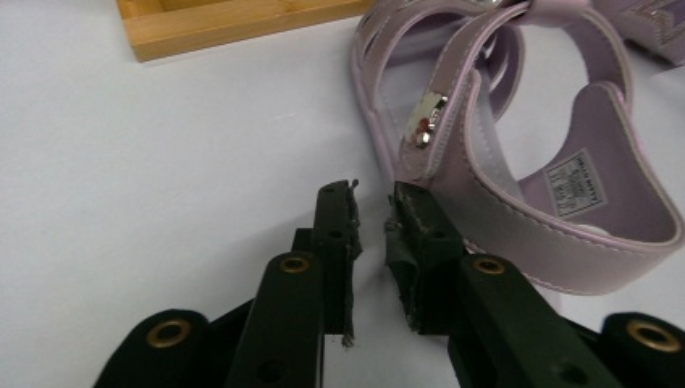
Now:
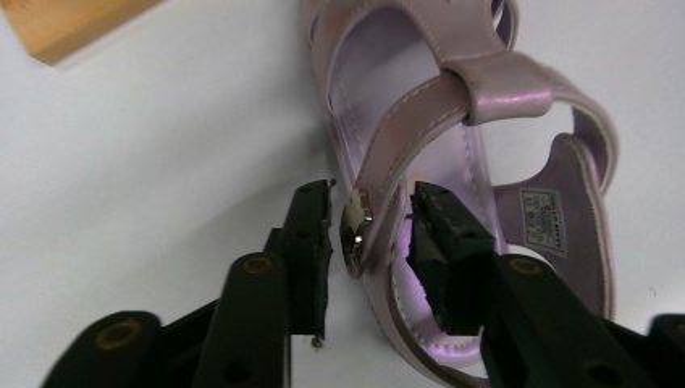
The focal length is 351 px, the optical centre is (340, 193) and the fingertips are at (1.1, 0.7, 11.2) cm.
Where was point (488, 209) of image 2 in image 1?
[517, 198]
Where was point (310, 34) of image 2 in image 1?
[363, 55]
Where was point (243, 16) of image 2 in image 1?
[303, 55]
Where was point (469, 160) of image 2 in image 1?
[492, 157]
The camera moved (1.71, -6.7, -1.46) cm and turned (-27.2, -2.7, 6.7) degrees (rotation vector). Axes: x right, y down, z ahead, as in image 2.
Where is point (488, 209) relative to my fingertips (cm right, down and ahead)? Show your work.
Match in image 1: (517, 198)
Lens distortion: small
With the camera's turn undone = (517, 198) rotated by (27.2, 2.7, -6.7) degrees = (553, -10)
Parallax in y = -10 - 209 = -219 px
Pixels from centre = -10 - 193 = -203 px
Depth = (focal length × move down - pixels from centre × move ahead) / parallax = (351 × (-6.7) - (-203) × (-1.46)) / (-219) = (-2351.7 - 296.38) / (-219) = -2648.08 / (-219) = 12.1 cm
Right of the camera = (x - centre x) × depth / focal length = (488 - 340) × 12.1 / 351 = 5.1 cm
Down from the camera = (y - centre y) × depth / focal length = (209 - 193) × 12.1 / 351 = 0.6 cm
From the fingertips = (right, down, depth) - fingertips = (5.1, 0.6, 12.1) - (1.1, 0.7, 11.2) = (4.0, -0.1, 0.9) cm
Is that point where the fingertips would close? maybe
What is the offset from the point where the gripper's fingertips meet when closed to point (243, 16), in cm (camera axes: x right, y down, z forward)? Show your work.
Match in image 1: (303, 55)
Lens distortion: small
With the camera's turn undone = (303, 55) rotated by (27.2, 2.7, -6.7) degrees = (274, -196)
Parallax in y = -196 - 16 = -212 px
Pixels from centre = -196 - 193 = -389 px
Depth = (focal length × move down - pixels from centre × move ahead) / parallax = (351 × (-6.7) - (-389) × (-1.46)) / (-212) = (-2351.7 - 567.94) / (-212) = -2919.64 / (-212) = 13.8 cm
Right of the camera = (x - centre x) × depth / focal length = (243 - 340) × 13.8 / 351 = -3.8 cm
Down from the camera = (y - centre y) × depth / focal length = (16 - 193) × 13.8 / 351 = -7.0 cm
From the fingertips = (right, down, depth) - fingertips = (-3.8, -7.0, 13.8) - (1.1, 0.7, 11.2) = (-4.9, -7.7, 2.6) cm
Is that point where the fingertips would close? no
